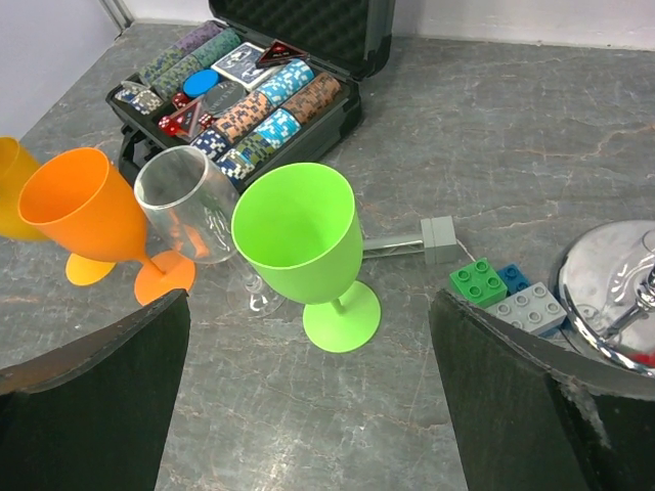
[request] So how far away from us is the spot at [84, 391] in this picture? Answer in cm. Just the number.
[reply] 7.9
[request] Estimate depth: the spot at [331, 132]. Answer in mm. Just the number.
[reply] 517
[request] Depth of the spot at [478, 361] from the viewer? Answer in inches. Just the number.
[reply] 4.2
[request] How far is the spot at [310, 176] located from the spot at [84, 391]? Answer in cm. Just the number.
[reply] 24.4
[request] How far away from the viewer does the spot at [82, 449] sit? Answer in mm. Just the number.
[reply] 78
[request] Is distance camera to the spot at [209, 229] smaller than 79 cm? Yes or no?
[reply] yes
